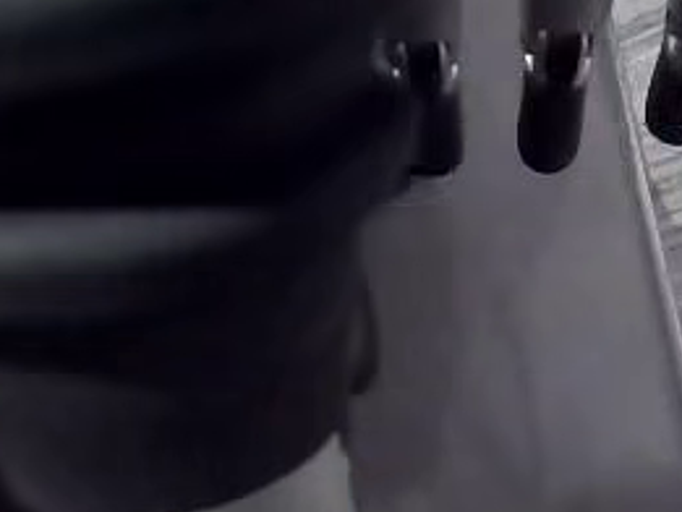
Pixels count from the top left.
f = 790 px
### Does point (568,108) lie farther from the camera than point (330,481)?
yes

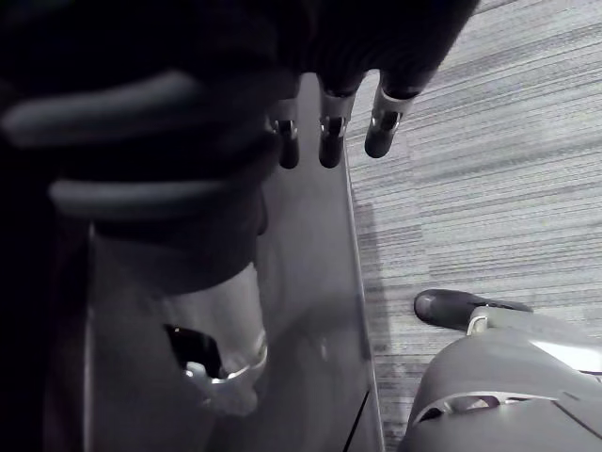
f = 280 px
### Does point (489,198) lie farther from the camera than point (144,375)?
yes

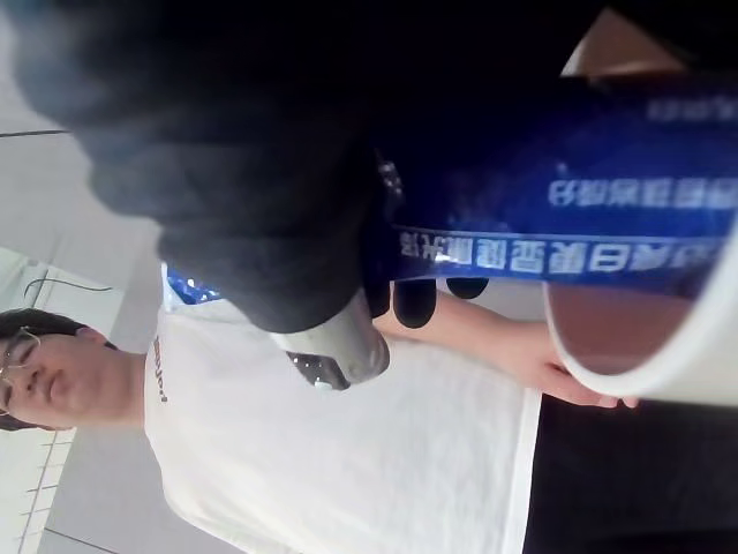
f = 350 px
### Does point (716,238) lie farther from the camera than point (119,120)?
yes

